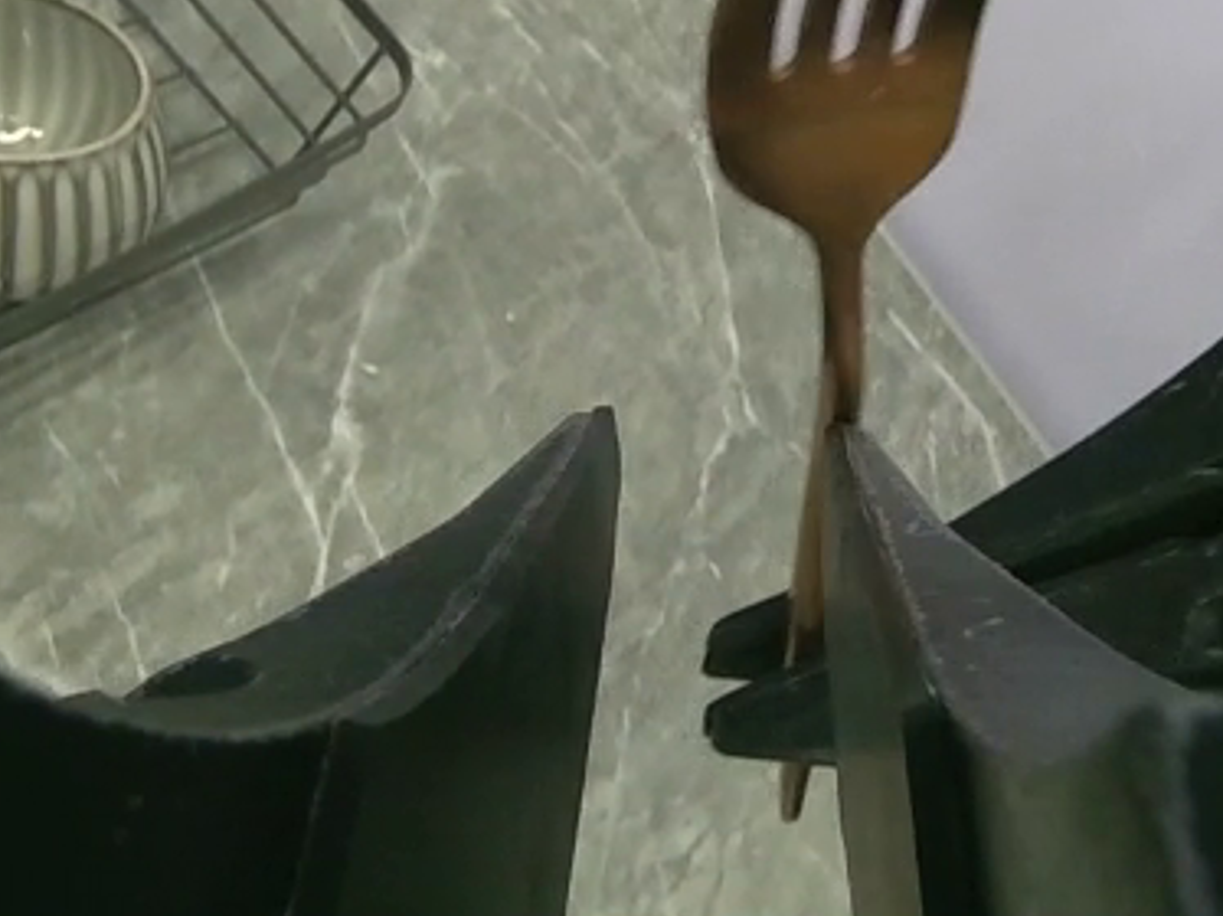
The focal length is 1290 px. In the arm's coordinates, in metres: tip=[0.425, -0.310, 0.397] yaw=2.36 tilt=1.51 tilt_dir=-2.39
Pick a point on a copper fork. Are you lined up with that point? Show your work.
Copper fork: at (825, 139)
Going straight down, the gripper lands at: (52, 895)
Gap right in the image ≈ -0.013 m, ignoring height (the point only appears right of the landing spot because of the viewpoint)
Gap up in the image ≈ 0.014 m
Image right, in the arm's axes = (cos(yaw), sin(yaw)) = (cos(2.36), sin(2.36)) = (-0.710, 0.704)
Image up, in the arm's axes = (-sin(yaw), cos(yaw)) = (-0.704, -0.710)
Move = gap right × image right + gap up × image up = -0.013 × (-0.710, 0.704) + 0.014 × (-0.704, -0.710) = (-0.001, -0.019) m
Goal = tip + move = (0.425, -0.310) + (-0.001, -0.019) = (0.424, -0.329) m
Distance to move = √((-0.001)² + (-0.019)²) = 0.019 m
Lined up (within 0.02 m)? 0.019 < 0.02, so yes
